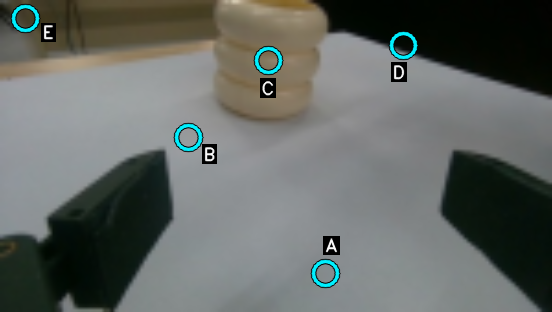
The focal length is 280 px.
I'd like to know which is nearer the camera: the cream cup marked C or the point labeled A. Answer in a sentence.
Between the cream cup marked C and the point labeled A, the one that comes first in depth is the point labeled A.
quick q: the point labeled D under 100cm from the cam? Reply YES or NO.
YES.
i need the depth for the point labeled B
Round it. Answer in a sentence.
The estimated depth of the point labeled B from the camera is 24cm.
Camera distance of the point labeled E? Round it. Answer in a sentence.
Along the camera's viewing axis, the point labeled E is 114cm out.
